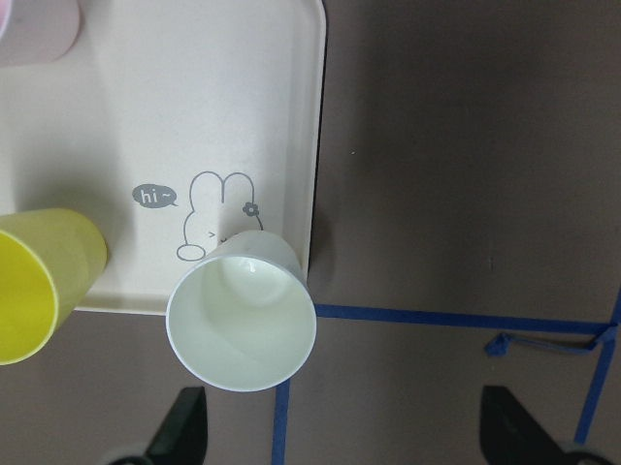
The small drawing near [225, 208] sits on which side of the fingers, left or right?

Left

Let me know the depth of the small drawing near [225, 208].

About 29.8cm

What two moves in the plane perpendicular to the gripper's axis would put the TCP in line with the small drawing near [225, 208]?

7.1cm to the left, 5.8cm up

